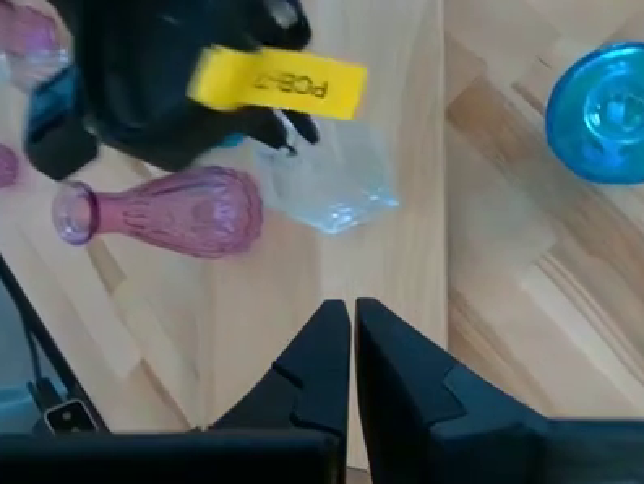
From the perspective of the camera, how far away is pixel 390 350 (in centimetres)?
8.1

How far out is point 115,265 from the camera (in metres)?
0.524

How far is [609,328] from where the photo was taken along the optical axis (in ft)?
1.135

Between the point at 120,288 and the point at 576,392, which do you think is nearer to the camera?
the point at 576,392

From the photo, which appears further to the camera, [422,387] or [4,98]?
[4,98]

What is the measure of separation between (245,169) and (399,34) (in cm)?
14.8

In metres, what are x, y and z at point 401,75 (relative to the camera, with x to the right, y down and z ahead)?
(0.052, -0.109, 0.347)

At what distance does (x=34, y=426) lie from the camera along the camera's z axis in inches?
20.17

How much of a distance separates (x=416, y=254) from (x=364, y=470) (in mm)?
161

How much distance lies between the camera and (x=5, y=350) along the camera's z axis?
6.288 ft

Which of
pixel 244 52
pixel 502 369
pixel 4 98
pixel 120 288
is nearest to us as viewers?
pixel 244 52

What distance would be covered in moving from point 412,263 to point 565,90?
136 mm

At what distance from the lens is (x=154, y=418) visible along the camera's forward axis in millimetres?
512

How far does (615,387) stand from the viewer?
34.6 centimetres

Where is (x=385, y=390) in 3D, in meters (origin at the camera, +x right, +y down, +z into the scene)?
(0.009, 0.021, 0.078)

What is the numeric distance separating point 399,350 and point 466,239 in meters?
0.313

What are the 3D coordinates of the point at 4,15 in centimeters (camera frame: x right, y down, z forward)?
(-30.8, -21.9, 49.1)

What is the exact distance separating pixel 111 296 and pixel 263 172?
0.782ft

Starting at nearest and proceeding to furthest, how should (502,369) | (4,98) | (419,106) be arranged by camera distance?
(419,106)
(502,369)
(4,98)

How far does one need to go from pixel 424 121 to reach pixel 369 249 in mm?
92

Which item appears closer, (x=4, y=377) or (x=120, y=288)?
(x=120, y=288)

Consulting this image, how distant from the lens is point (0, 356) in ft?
6.343

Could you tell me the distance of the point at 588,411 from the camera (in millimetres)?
353
